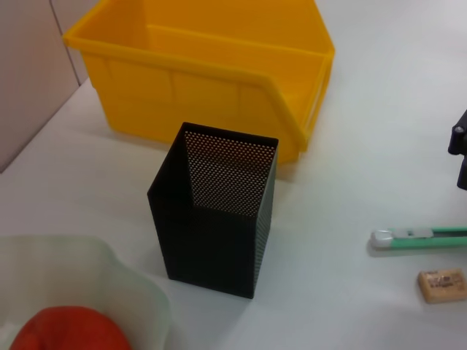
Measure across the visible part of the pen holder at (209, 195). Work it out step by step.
Physical span ≈ 12.3 cm
Edges: (195, 284), (223, 130)
Span in the image = √((223 - 195)² + (284 - 130)²) = 157 px
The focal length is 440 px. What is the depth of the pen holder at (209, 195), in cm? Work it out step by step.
Distance from the camera = focal length × physical span / span in the image = 440 × 12.3 / 157 = 34.5 cm
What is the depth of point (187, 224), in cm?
28.8
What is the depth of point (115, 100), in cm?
42.6
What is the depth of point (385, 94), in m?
0.51
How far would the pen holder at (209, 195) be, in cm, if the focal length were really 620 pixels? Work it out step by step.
Distance from the camera = focal length × physical span / span in the image = 620 × 12.3 / 157 = 48.6 cm
